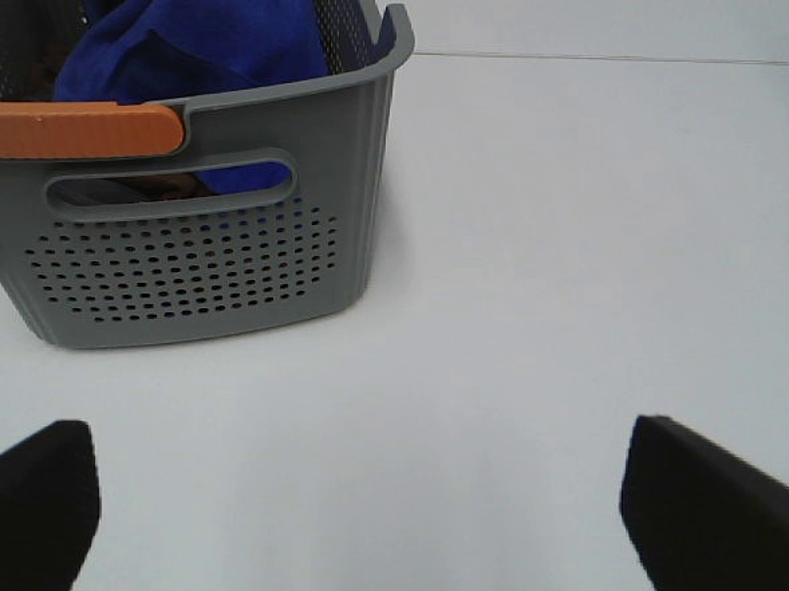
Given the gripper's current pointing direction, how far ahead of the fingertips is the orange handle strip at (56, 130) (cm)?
19.9 centimetres

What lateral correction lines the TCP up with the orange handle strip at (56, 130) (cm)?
left 13.1 centimetres

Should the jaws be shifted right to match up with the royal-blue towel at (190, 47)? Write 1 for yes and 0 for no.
0

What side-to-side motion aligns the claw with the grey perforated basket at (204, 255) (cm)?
left 8.6 centimetres

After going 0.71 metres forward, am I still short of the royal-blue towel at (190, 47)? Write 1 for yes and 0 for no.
0

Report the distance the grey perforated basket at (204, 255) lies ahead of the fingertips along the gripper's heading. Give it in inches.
10.3 inches

